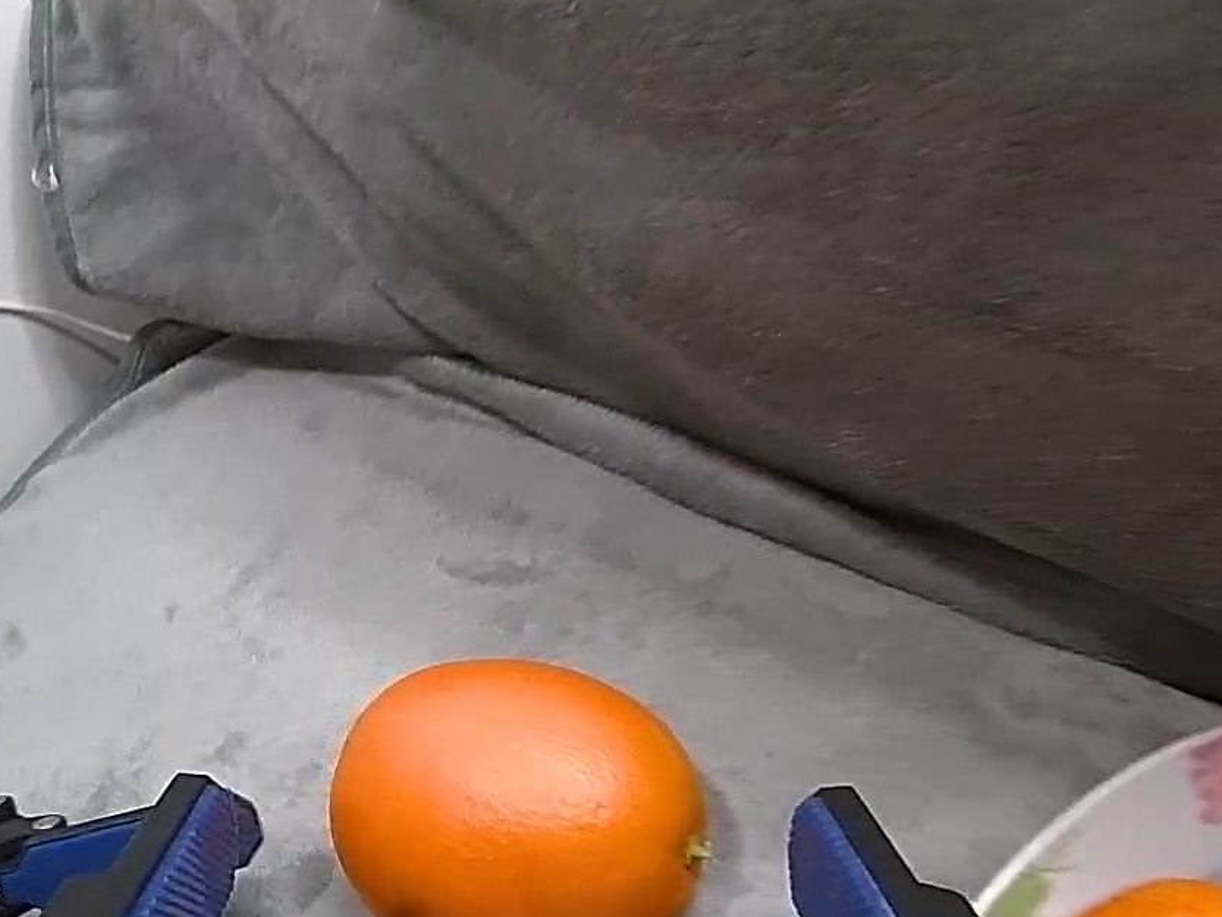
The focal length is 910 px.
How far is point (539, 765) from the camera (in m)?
0.151
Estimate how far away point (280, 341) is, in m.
0.371
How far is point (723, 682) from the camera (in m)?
0.211
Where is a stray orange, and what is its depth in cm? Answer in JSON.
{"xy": [511, 813], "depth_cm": 14.8}
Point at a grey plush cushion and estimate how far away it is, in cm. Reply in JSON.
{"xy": [1056, 99], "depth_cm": 9.5}
